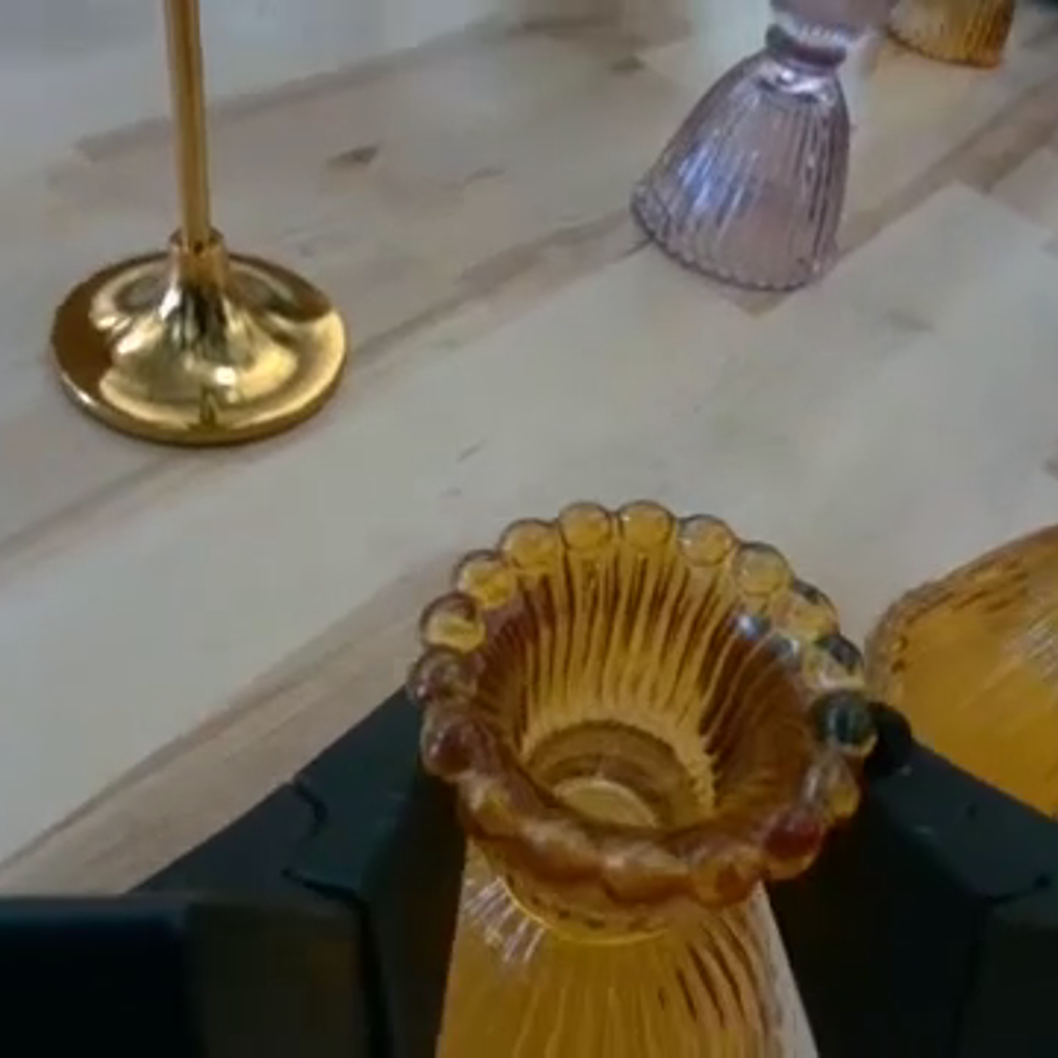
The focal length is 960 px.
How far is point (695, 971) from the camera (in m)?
0.104
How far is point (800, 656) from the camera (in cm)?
8.9
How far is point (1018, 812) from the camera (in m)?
0.071
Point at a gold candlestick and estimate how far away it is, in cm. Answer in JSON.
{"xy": [201, 339], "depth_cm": 21.8}
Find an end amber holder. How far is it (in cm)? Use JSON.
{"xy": [639, 686], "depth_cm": 10.4}
